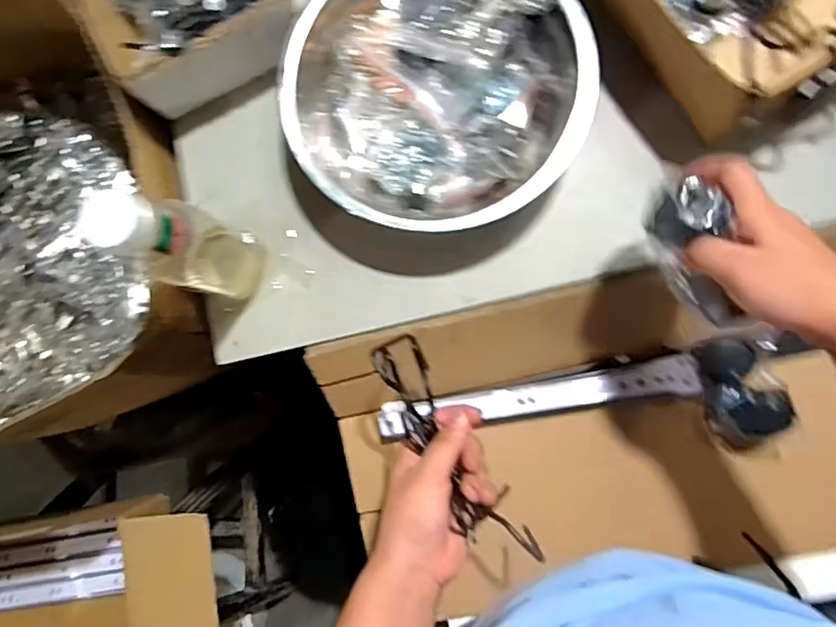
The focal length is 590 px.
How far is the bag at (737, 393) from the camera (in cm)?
54.1
